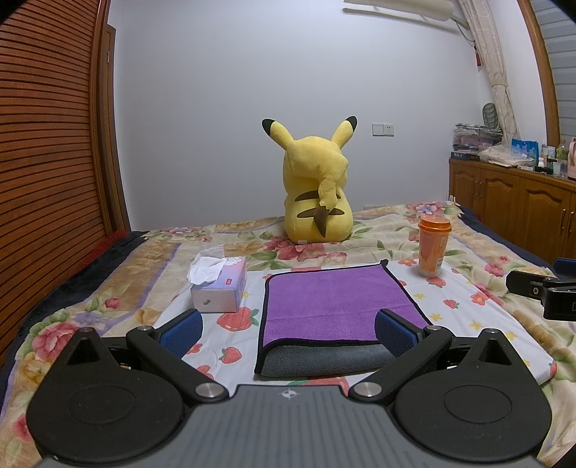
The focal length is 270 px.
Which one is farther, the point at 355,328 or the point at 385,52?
the point at 385,52

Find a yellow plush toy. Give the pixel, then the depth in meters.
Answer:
(317,194), 0.844 meters

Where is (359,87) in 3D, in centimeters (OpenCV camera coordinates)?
(48.4, -114.0, 159.6)

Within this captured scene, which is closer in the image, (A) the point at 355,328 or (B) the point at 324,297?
(A) the point at 355,328

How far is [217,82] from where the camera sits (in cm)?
153.0

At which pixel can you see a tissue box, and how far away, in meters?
[220, 288], 0.486 meters

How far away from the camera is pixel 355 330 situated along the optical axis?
42.4cm

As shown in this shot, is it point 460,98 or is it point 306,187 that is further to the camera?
point 460,98

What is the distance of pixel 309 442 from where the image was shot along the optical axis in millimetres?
43

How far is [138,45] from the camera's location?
52.45 inches

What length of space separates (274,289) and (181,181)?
1512mm

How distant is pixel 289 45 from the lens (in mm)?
1466

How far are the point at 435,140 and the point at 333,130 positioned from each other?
832mm

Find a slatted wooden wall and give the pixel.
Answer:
(47, 162)

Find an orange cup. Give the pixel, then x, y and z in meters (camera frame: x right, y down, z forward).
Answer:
[433,248], at (0.323, 0.000, 0.547)

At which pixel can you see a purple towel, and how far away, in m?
[333,302], 0.506 m

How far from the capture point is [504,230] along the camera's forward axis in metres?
1.28

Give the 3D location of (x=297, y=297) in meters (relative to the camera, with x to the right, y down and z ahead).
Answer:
(0.014, 0.098, 0.538)

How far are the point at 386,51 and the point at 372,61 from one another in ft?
0.54

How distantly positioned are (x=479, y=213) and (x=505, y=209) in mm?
281

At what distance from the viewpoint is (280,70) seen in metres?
1.53

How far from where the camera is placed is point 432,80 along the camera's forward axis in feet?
5.11
